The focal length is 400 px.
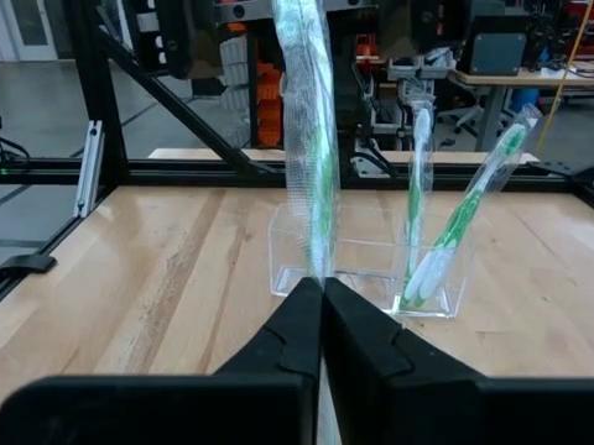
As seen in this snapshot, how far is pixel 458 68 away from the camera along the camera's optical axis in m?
2.054

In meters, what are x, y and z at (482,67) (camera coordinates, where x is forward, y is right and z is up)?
(1.974, 0.890, 0.750)

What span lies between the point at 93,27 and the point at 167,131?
2.774 meters

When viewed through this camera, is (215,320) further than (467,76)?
No

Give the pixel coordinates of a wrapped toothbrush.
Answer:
(306, 136)

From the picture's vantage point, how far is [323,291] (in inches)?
3.74

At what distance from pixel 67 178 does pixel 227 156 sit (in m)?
0.266

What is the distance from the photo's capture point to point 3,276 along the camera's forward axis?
0.419 m

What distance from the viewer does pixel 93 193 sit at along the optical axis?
0.562 metres

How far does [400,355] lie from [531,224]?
0.556 metres

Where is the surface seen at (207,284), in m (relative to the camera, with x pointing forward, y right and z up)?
(0.415, -0.094, -0.065)

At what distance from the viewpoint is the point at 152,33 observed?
8.12 inches

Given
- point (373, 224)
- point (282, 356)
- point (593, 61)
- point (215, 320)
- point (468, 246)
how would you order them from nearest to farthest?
point (282, 356), point (215, 320), point (468, 246), point (373, 224), point (593, 61)

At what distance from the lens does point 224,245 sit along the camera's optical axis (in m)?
0.481

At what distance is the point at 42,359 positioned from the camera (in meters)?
0.323

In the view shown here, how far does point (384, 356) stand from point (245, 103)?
103.60 inches

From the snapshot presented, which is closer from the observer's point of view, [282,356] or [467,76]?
[282,356]

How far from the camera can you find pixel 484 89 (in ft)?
7.478
